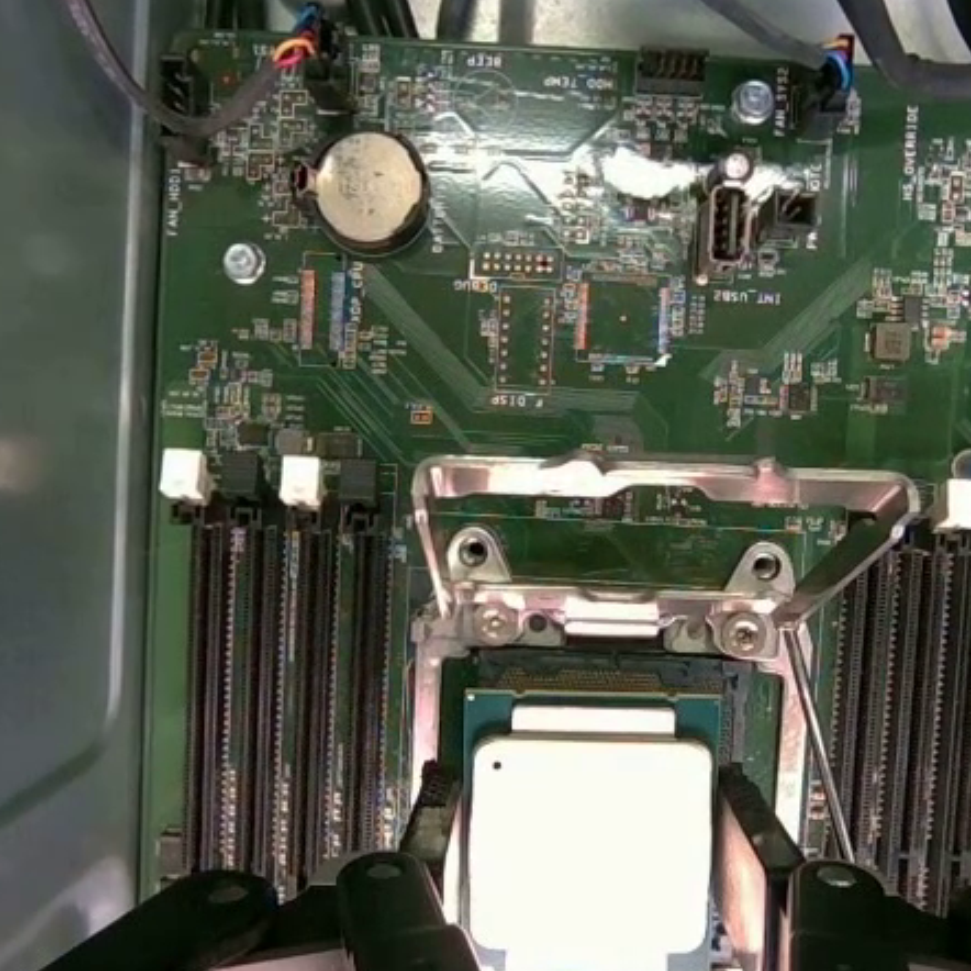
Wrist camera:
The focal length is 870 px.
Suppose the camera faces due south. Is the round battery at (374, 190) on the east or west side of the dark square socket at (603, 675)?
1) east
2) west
1) east
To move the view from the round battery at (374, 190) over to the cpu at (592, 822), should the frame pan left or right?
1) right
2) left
1) right
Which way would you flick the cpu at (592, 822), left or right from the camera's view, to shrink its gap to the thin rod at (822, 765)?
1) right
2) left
1) right
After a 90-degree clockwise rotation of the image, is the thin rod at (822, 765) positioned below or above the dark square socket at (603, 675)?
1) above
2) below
2) below
